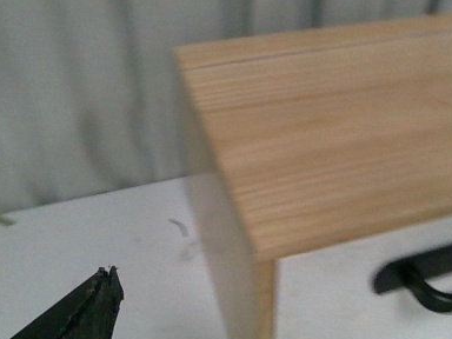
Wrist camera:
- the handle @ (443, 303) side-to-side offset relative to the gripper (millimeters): right: 99
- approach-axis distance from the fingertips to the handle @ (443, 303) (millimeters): 122
